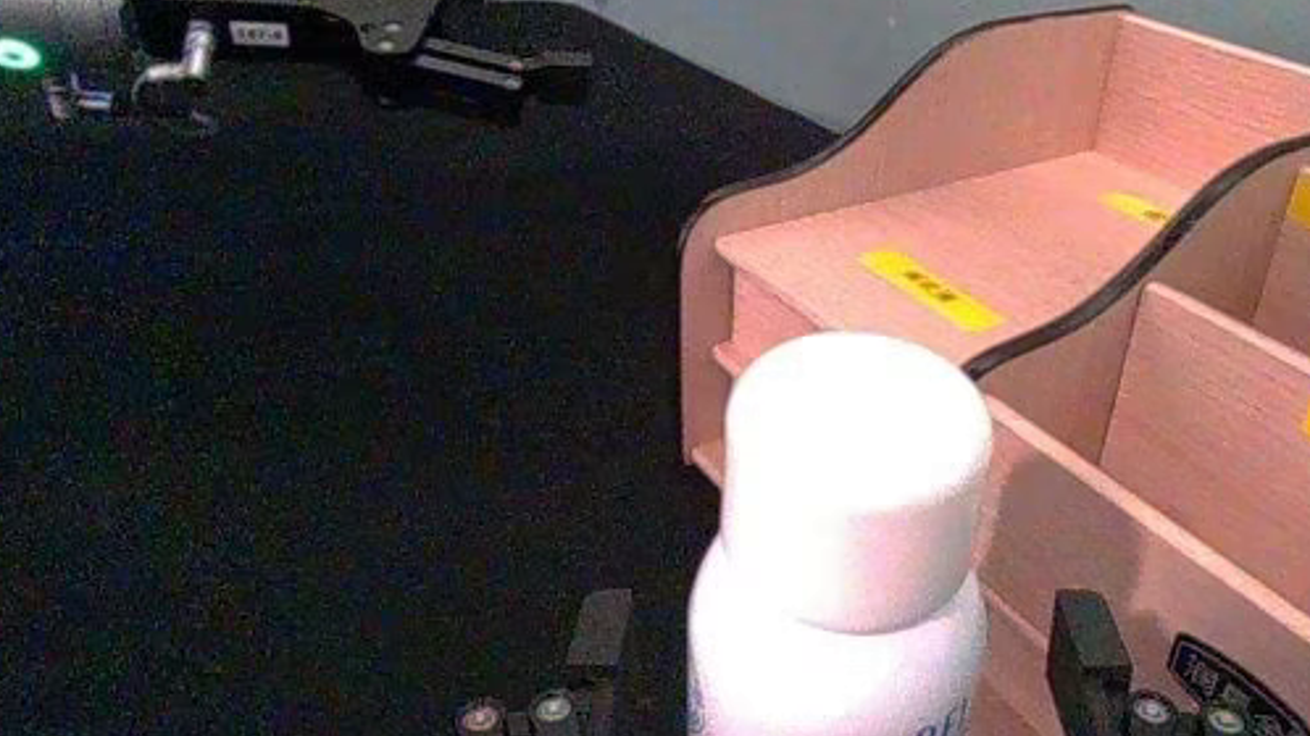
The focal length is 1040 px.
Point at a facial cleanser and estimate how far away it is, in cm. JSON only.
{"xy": [835, 640], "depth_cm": 13.5}
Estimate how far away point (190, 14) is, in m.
0.343
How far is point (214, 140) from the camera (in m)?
0.580
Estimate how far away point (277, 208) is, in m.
0.510
